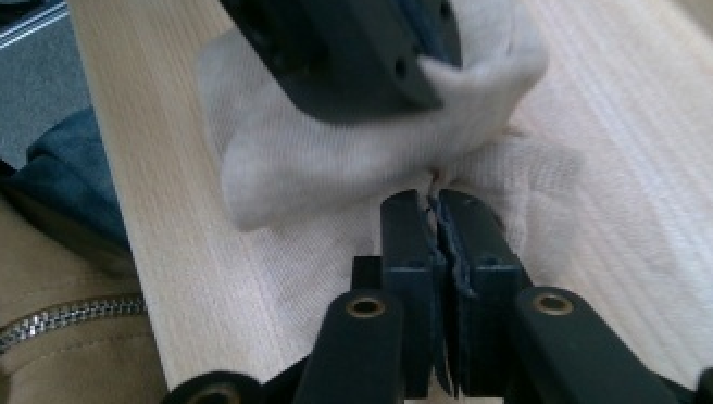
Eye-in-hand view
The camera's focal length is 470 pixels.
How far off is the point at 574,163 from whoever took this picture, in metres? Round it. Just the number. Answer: 0.12
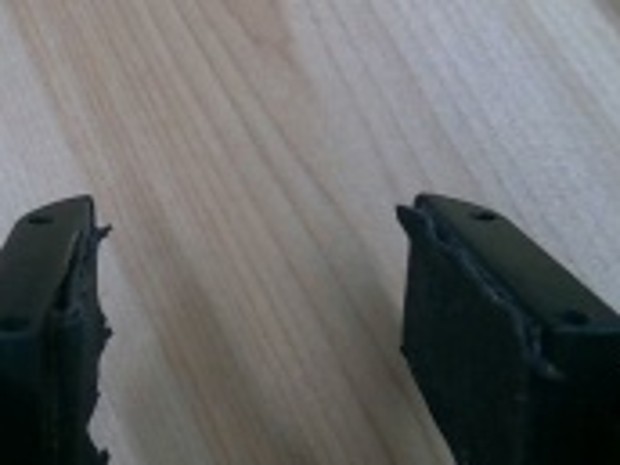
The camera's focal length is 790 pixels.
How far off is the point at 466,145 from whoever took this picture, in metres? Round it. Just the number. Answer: 0.13
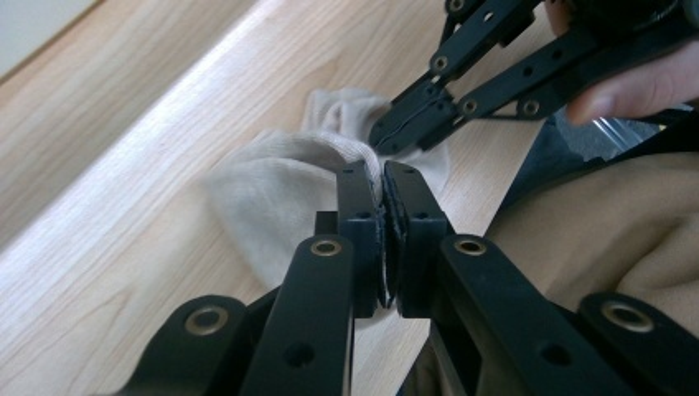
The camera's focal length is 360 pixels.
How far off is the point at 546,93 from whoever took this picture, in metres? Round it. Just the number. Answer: 0.12
